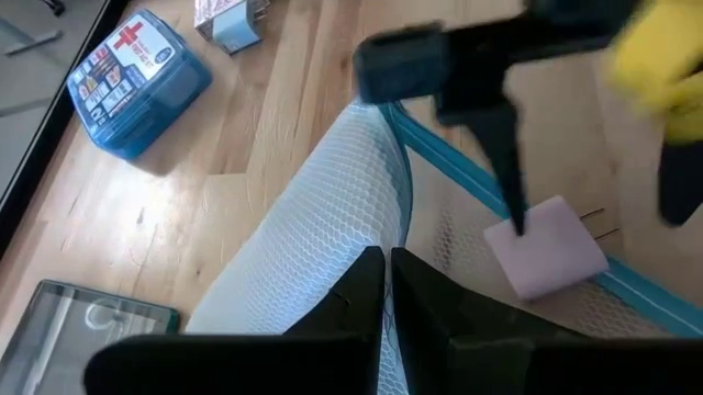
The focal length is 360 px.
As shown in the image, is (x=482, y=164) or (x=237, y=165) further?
(x=237, y=165)

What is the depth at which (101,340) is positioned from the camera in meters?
0.29

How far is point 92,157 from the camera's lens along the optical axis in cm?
40.9

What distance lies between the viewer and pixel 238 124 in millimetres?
338

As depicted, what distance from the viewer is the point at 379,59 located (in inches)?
4.66

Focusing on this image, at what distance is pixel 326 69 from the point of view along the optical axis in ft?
1.06

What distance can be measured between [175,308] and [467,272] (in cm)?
22.3

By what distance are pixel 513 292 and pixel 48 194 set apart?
1.637 ft

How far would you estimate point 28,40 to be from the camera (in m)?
2.64

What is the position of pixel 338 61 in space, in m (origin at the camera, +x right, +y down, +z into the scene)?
(-0.014, -0.126, 0.321)

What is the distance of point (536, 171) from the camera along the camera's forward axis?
218 mm

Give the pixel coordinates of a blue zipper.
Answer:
[447, 160]

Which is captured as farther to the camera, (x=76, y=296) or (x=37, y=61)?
(x=37, y=61)

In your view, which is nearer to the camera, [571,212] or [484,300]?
[484,300]

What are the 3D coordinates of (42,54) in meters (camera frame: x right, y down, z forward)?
(-2.252, -1.057, 2.540)

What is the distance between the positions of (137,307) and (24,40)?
11.652ft

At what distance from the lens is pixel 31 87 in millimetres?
2381

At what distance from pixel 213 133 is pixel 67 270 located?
197 millimetres
